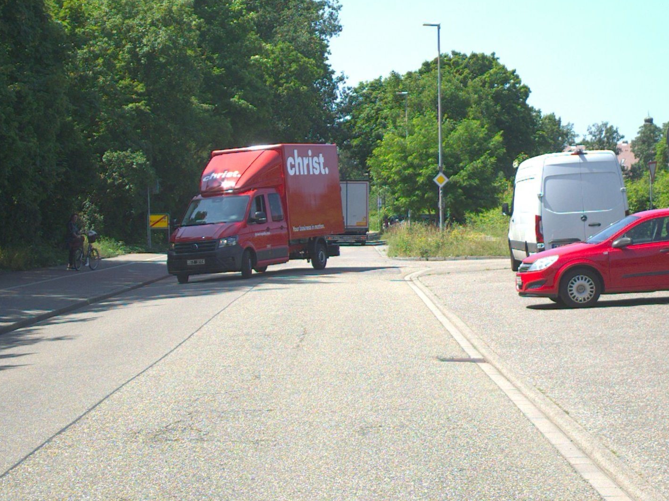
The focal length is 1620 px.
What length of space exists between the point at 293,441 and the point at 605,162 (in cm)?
2239

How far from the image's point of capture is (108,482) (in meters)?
9.30

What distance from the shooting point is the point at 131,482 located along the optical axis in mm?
9322

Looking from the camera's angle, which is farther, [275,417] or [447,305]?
[447,305]

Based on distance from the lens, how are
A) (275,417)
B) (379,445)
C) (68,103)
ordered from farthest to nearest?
(68,103), (275,417), (379,445)

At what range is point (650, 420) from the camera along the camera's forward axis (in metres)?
11.9

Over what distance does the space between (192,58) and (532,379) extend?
6267 cm

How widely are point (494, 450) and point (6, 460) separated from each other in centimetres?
317

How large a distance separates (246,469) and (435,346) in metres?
9.63

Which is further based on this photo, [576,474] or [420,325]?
[420,325]

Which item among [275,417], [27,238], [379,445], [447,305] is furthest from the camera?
[27,238]

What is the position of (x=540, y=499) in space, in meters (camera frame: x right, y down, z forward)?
(1.13, 1.35, 8.82)

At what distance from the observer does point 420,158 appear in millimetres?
75600

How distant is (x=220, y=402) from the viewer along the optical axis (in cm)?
1334

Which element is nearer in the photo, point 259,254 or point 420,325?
point 420,325

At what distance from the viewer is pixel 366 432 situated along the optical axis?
11668mm

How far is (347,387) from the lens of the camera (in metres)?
14.6

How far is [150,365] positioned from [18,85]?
84.6 feet

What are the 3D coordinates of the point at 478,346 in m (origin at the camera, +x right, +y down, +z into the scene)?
(1.74, 1.15, 19.41)

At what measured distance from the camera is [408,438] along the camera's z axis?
36.9ft

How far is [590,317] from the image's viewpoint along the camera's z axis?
22509 millimetres

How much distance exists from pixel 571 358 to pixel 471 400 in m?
3.87

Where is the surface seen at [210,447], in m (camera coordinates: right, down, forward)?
(-0.82, 1.30, 10.77)
